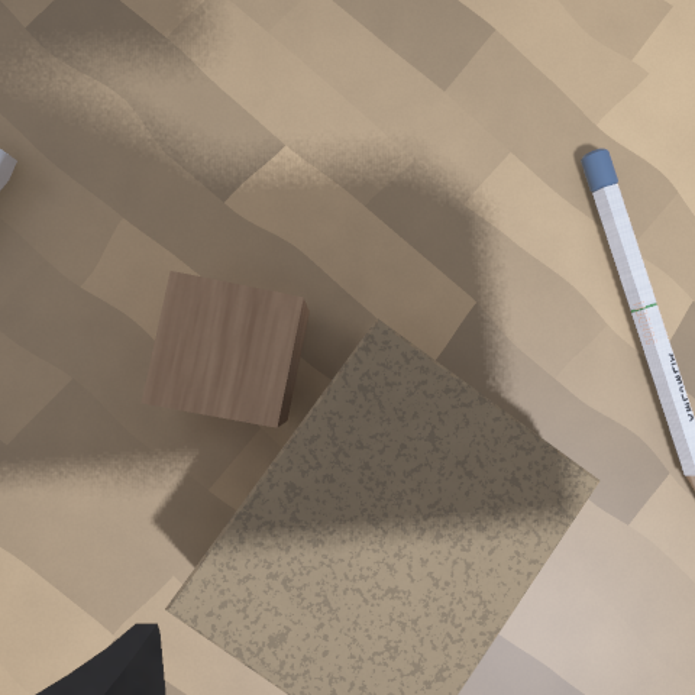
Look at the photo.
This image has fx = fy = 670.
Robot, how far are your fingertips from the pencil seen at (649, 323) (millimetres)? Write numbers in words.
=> one hundred thirty-two millimetres
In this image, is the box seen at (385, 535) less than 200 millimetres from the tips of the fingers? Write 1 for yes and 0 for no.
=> 1
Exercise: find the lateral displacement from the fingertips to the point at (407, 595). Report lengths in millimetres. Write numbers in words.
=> left by fifteen millimetres
